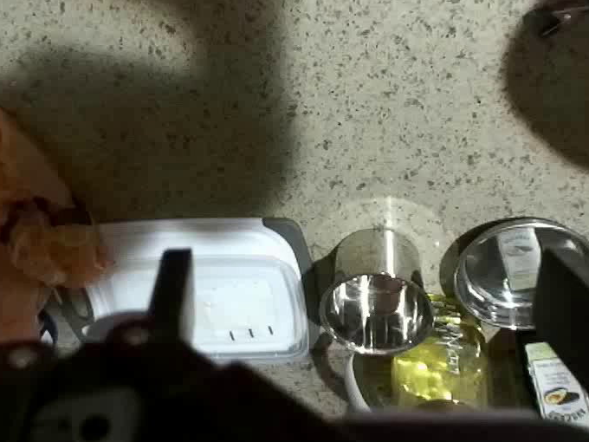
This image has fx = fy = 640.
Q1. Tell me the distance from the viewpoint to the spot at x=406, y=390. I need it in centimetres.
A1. Its depth is about 63.6cm.

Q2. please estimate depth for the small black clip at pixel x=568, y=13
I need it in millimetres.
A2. That's 493mm.

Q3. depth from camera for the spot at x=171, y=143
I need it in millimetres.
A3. That's 616mm.

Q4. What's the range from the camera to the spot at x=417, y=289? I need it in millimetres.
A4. Estimated at 610mm.

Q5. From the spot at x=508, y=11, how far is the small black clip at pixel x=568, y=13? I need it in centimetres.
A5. It comes to 4.3cm.

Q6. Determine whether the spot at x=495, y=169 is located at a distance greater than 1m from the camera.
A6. No

